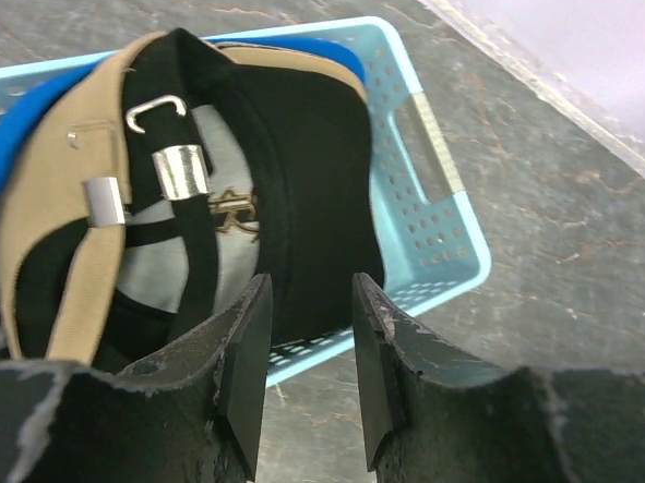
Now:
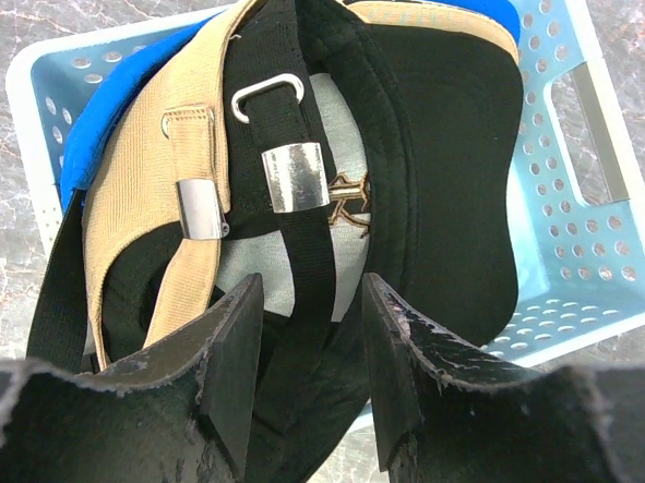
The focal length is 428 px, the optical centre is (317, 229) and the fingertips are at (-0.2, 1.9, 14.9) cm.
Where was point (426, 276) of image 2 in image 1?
[309, 270]
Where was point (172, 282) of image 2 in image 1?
[82, 262]
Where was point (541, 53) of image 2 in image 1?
[383, 90]
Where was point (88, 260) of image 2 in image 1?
[1, 257]
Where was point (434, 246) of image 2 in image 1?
[313, 243]
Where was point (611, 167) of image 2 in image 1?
[438, 171]
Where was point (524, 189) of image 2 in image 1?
[385, 197]
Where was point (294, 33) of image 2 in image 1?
[175, 67]
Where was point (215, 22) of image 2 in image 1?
[109, 60]
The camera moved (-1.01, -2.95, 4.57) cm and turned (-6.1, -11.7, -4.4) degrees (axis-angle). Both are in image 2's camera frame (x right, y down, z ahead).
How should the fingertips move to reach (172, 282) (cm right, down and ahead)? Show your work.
Same point in image 1: (82, 262)
Lens distortion: small
Corrected for the turn = (82, 262) rotated by (6.1, 11.7, 4.4) degrees = (186, 202)
Disparity in y = 202 - 282 = -80 px
Pixels from centre = 202 - 229 = -27 px
Depth = (focal length * move down - pixels from centre * move ahead) / disparity = (428 * (-2.95) - (-27) * 4.57) / (-80) = (-1262.6 - (-123.39)) / (-80) = -1139.21 / (-80) = 14.2 cm
Right of the camera = (x - centre x) * depth / focal length = (172 - 317) * 14.2 / 428 = -4.8 cm
Down from the camera = (y - centre y) * depth / focal length = (282 - 229) * 14.2 / 428 = 1.8 cm
Offset = (right, down, depth) - fingertips = (-4.8, 1.8, 14.2) - (-0.2, 1.9, 14.9) = (-4.6, -0.1, -0.7) cm
Between the fingers? maybe
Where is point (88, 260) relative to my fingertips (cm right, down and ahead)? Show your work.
Same point in image 1: (1, 257)
Lens distortion: small
Corrected for the turn = (1, 257) rotated by (6.1, 11.7, 4.4) degrees = (120, 192)
Disparity in y = 192 - 260 = -68 px
Pixels from centre = 192 - 229 = -37 px
Depth = (focal length * move down - pixels from centre * move ahead) / disparity = (428 * (-2.95) - (-37) * 4.57) / (-68) = (-1262.6 - (-169.09)) / (-68) = -1093.51 / (-68) = 16.1 cm
Right of the camera = (x - centre x) * depth / focal length = (88 - 317) * 16.1 / 428 = -8.6 cm
Down from the camera = (y - centre y) * depth / focal length = (260 - 229) * 16.1 / 428 = 1.2 cm
Offset = (right, down, depth) - fingertips = (-8.6, 1.2, 16.1) - (-0.2, 1.9, 14.9) = (-8.4, -0.7, 1.2) cm
Between the fingers? no
